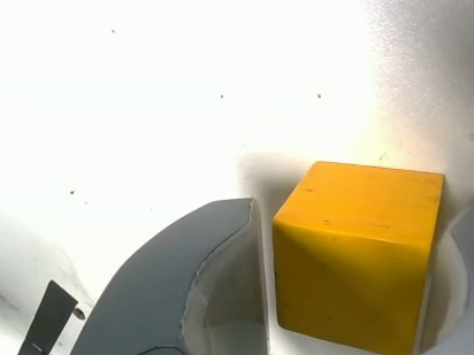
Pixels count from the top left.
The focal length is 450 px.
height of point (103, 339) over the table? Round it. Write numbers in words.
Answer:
nine centimetres
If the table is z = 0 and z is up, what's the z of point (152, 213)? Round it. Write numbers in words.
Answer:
zero centimetres
